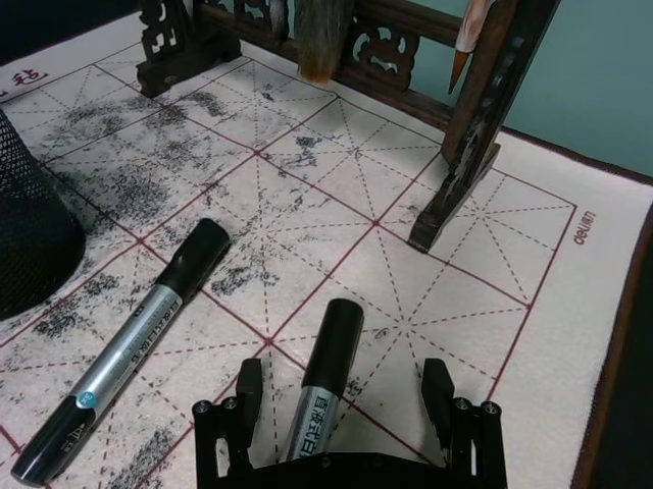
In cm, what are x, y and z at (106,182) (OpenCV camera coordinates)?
(-13.9, -4.0, 25.6)

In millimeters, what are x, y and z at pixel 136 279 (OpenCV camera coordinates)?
(-101, 19, 214)

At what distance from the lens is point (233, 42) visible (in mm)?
350

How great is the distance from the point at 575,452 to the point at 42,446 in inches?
8.49

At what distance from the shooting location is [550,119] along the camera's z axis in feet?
0.971

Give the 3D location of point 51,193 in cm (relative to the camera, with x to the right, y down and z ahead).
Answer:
(-13.9, -2.6, 20.3)

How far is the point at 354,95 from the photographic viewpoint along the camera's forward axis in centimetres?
32.8

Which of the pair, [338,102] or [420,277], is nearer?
[420,277]

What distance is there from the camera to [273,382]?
18.5cm

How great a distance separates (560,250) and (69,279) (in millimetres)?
279

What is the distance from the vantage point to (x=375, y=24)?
21.8 centimetres

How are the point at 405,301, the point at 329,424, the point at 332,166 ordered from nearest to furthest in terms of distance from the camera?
the point at 329,424 < the point at 405,301 < the point at 332,166

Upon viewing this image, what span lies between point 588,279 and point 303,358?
6.59 inches

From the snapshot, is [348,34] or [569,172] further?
[569,172]

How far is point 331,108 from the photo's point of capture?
0.319 metres

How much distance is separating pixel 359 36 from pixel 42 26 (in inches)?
13.38

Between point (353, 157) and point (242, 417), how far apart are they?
19.8 cm

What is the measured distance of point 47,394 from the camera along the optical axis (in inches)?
6.94

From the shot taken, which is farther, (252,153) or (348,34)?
(252,153)

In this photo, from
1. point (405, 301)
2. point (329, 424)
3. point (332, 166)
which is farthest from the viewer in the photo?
point (332, 166)

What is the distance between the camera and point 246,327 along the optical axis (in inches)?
7.89

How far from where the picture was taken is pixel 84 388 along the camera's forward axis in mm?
163

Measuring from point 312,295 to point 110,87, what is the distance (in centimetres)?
25.5
